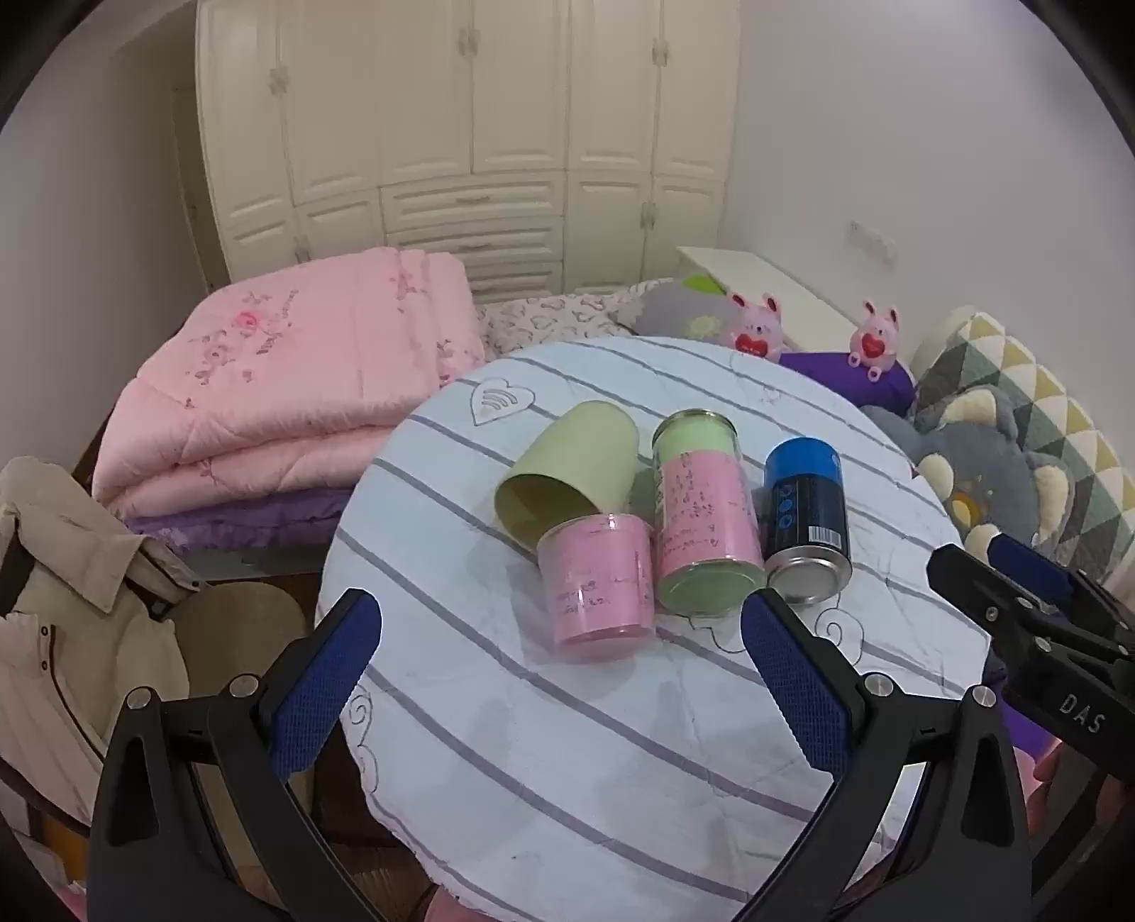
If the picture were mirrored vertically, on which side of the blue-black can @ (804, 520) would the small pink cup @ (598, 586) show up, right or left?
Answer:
left
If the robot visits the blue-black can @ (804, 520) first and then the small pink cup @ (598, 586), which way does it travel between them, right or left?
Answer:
left
